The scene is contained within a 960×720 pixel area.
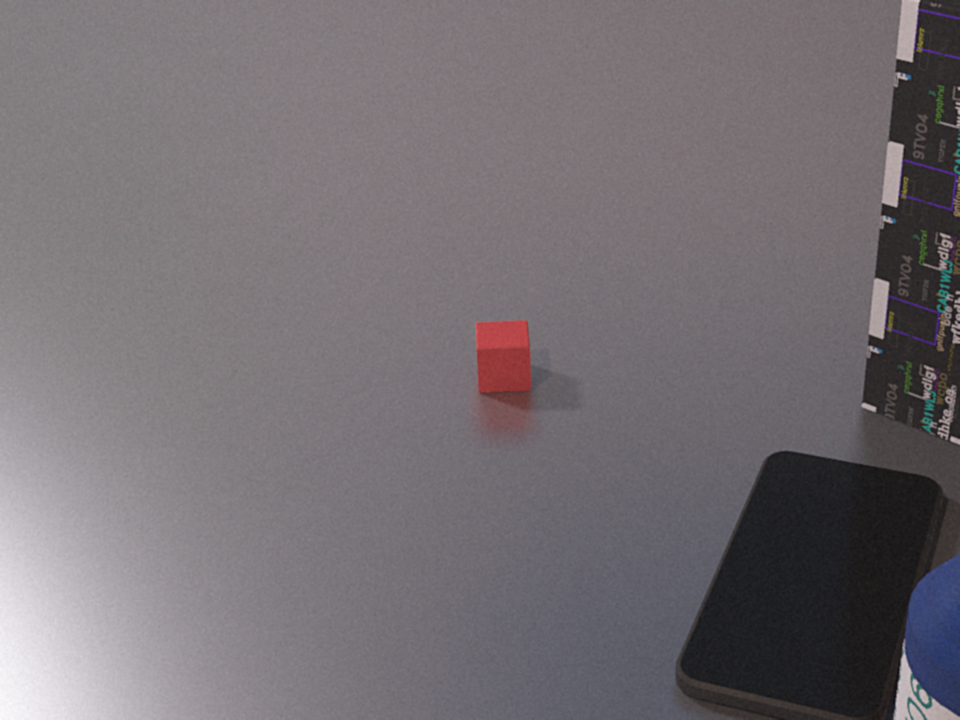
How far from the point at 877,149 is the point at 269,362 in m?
0.407

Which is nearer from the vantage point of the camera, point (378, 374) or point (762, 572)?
point (762, 572)

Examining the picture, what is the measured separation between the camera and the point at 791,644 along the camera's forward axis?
1.947 ft

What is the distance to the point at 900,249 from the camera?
27.15 inches

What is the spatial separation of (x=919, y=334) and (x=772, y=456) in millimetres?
83

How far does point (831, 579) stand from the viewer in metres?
0.624

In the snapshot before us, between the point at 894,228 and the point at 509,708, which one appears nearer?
the point at 509,708

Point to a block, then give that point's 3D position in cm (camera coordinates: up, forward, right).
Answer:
[503, 356], at (0.2, 75.2, 1.1)

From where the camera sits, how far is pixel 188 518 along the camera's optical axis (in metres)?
0.687

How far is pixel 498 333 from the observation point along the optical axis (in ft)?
2.493

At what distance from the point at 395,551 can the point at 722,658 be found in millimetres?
145

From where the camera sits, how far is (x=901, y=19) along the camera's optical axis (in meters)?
0.644

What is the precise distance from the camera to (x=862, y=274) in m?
0.846

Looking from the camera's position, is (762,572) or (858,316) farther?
(858,316)

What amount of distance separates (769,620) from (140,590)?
0.245 metres

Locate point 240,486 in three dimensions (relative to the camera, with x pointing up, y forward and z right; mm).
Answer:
(-55, 705, -103)

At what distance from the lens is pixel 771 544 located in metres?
0.644

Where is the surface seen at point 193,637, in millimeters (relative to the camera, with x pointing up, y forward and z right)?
(-105, 622, -109)
